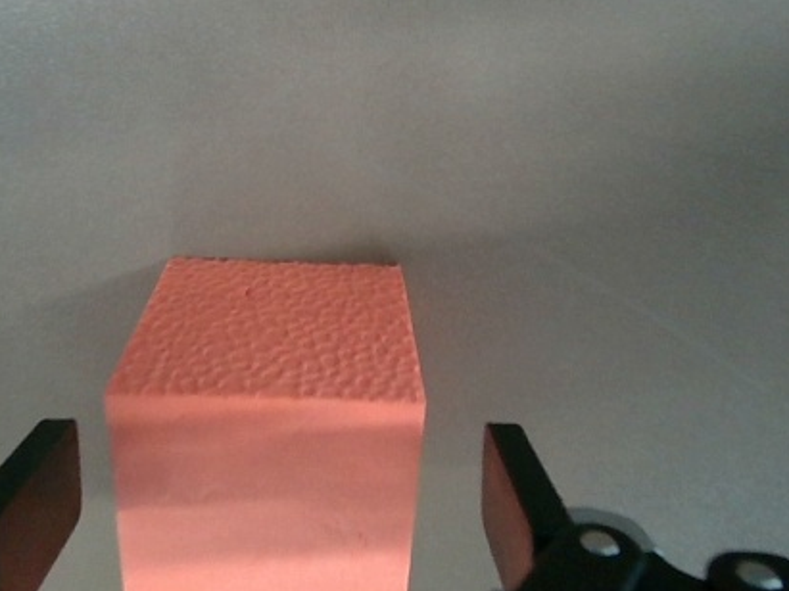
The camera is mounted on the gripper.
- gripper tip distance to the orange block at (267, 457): 2.8 cm
